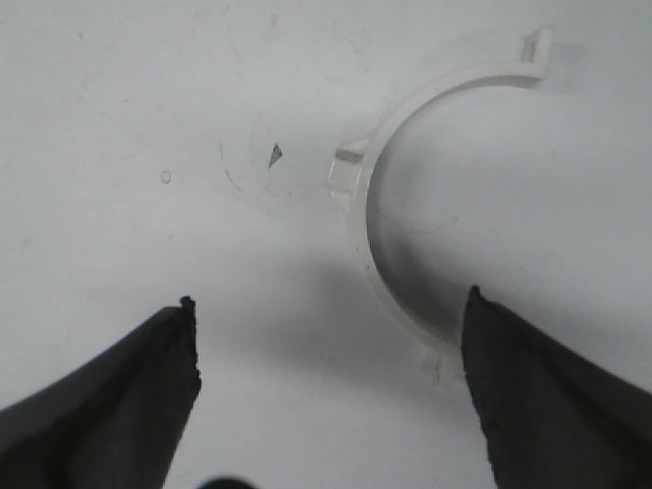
What depth would a depth sensor at the camera report for pixel (482,104) (cm)?
22.0

Pixel (138,141) — depth (cm)?
22.9

If you stretched a string from pixel (71,119) straight to pixel (520,213), how long would it be (cm)?
20.7

Please report the distance between the lens and pixel (464,140). (in cm)
22.1

How far back from the lens is pixel (71,119) (cm)?
23.0

